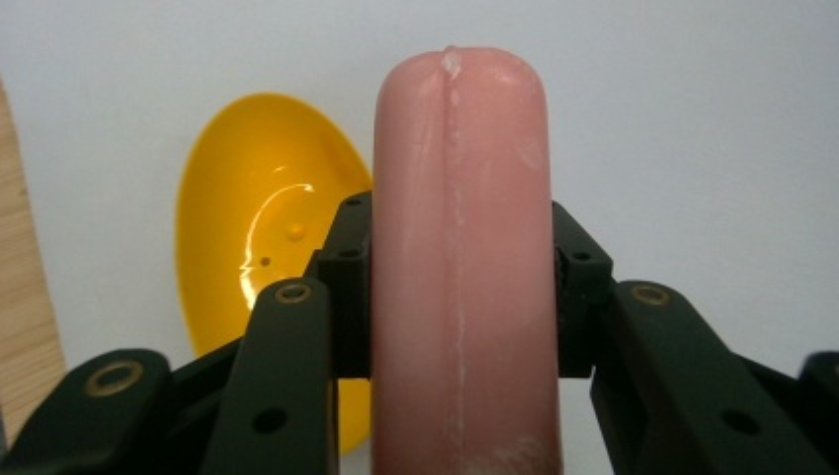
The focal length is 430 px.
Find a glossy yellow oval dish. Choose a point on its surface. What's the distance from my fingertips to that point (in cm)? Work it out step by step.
Where the fingertips would meet: at (438, 219), depth ≈ 10.8 cm
Glossy yellow oval dish: at (276, 167), depth ≈ 17.2 cm
Forward = object depth - fingertip depth = 17.2 - 10.8 = 6.4 cm
Right of the fingertips ≈ -6.2 cm
Down from the fingertips ≈ -2.4 cm
Total distance = sqrt(forward^2 + right^2 + down^2) = sqrt(6.4^2 + (-6.2)^2 + (-2.4)^2) = 9.2 cm
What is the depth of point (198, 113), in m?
0.219
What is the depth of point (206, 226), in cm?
15.5
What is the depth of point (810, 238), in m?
0.211
